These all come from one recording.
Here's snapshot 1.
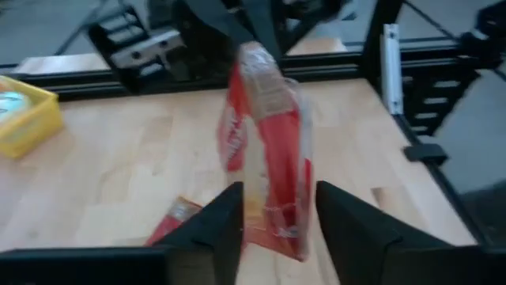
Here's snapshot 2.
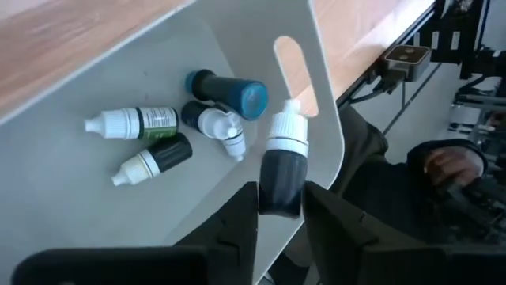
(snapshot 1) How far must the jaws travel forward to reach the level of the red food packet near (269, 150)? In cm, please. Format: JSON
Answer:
{"result_cm": 0.9}
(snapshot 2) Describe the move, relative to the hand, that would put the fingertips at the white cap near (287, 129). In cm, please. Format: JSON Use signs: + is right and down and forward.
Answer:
{"right_cm": 0.4, "down_cm": -2.5, "forward_cm": 0.5}
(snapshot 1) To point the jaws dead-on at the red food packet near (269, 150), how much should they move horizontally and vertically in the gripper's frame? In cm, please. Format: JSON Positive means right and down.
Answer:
{"right_cm": -0.4, "down_cm": -1.5}
